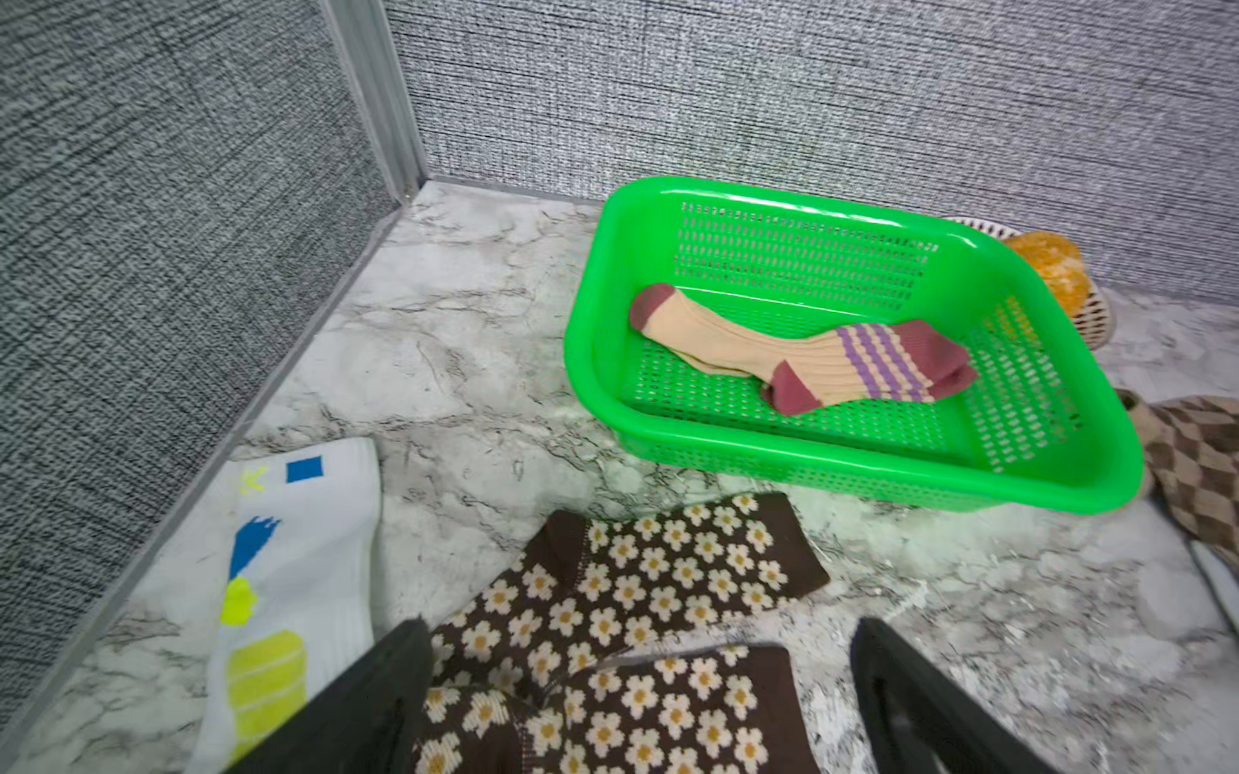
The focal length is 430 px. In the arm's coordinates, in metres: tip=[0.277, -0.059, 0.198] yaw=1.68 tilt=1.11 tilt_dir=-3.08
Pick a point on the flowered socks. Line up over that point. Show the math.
Flowered socks: at (643, 590)
Going straight down, the gripper lands at: (601, 699)
Error right in the image: about 0.025 m
Error up in the image: about 0.056 m
Image right, in the arm's axes = (cos(yaw), sin(yaw)) = (cos(1.68), sin(1.68)) = (-0.109, 0.994)
Image up, in the arm's axes = (-sin(yaw), cos(yaw)) = (-0.994, -0.109)
Move = error right * image right + error up * image up = 0.025 * (-0.109, 0.994) + 0.056 * (-0.994, -0.109) = (-0.058, 0.019) m
New position = tip + move = (0.277, -0.059) + (-0.058, 0.019) = (0.219, -0.040) m
Distance to move = sqrt((-0.058)^2 + 0.019^2) = 0.061 m
Already lined up (within 0.02 m)? 0.061 >= 0.02, so no
